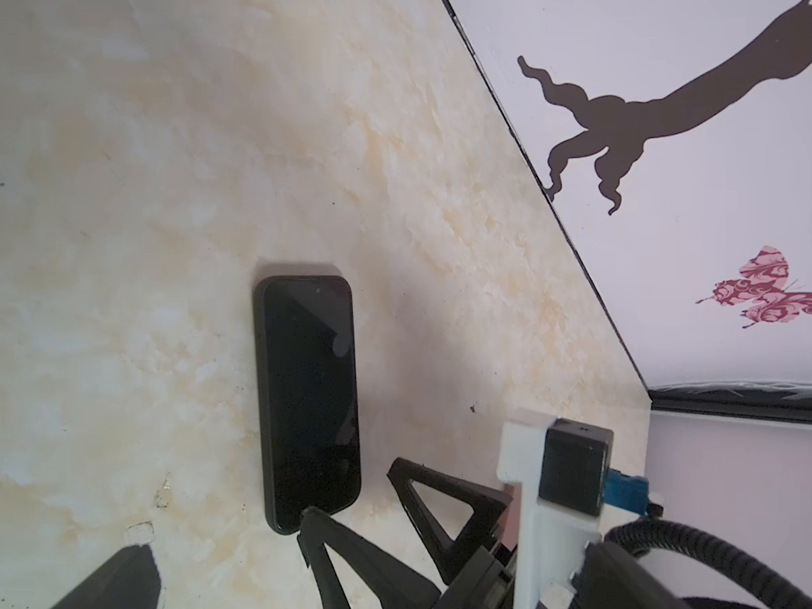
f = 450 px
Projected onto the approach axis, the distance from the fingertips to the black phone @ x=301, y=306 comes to 20.2cm.
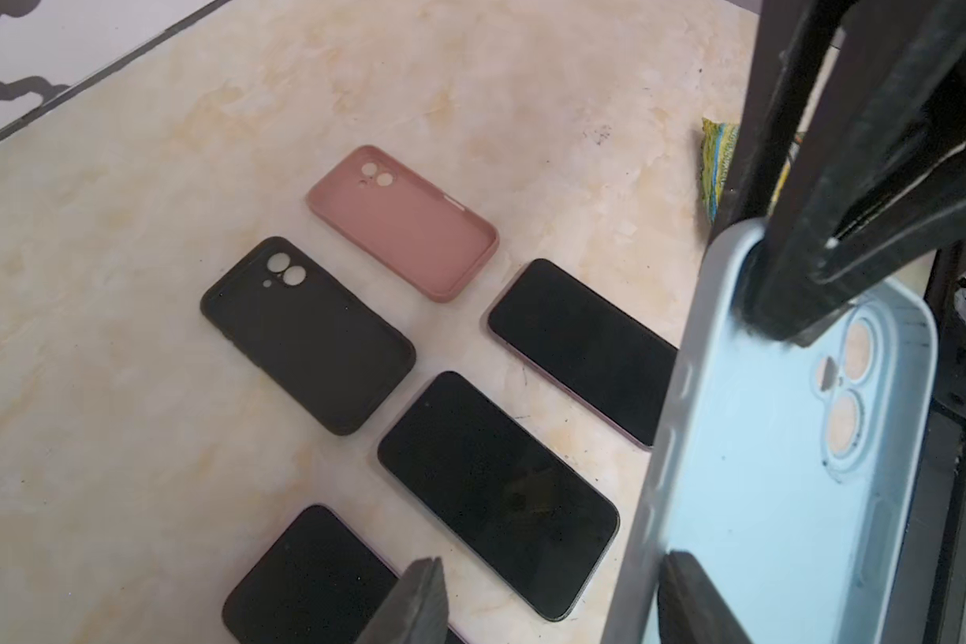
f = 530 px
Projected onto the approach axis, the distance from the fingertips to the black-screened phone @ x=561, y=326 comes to 26.4cm.
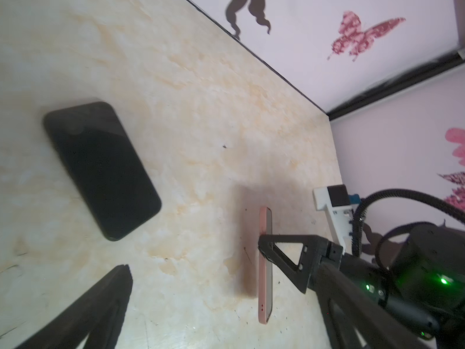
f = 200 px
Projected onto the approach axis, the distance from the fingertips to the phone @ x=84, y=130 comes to 16.1cm.
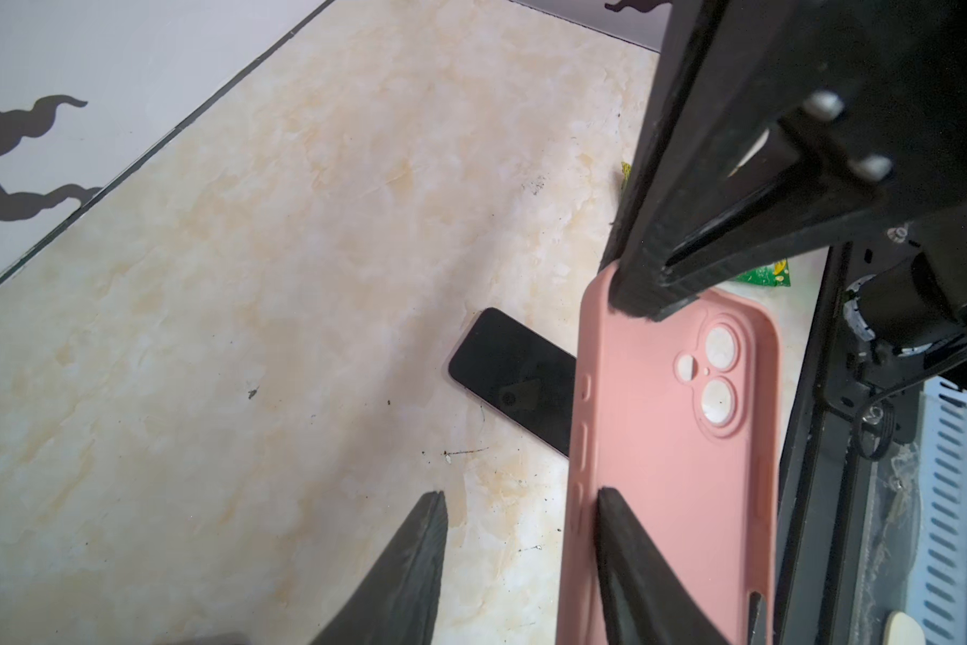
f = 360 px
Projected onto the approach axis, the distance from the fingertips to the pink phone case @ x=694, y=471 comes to 1.7cm.
